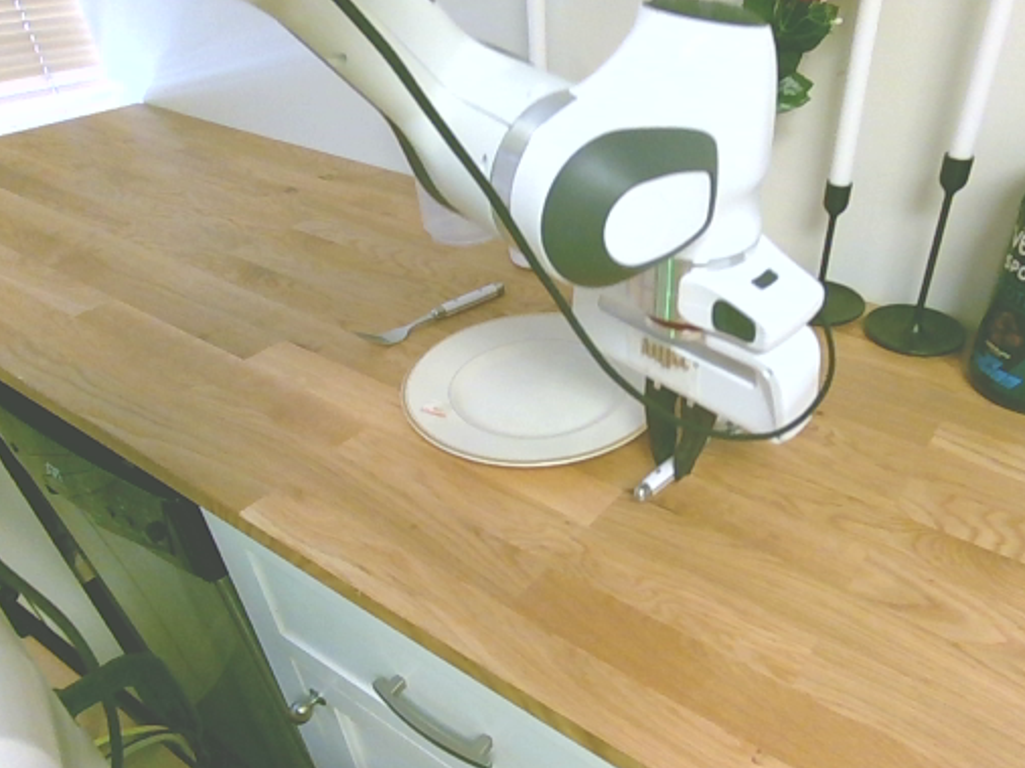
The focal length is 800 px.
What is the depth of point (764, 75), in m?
0.421
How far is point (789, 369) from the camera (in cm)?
49.3
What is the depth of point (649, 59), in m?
0.395
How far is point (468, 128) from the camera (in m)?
0.422
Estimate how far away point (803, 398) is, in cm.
51.8
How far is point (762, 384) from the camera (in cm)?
51.8
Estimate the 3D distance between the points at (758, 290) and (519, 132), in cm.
17.1
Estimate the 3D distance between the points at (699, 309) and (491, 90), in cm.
17.2
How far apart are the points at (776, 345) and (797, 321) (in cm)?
1.9
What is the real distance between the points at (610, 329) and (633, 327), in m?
0.024
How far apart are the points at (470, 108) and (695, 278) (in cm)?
15.9
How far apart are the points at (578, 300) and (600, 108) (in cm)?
22.4
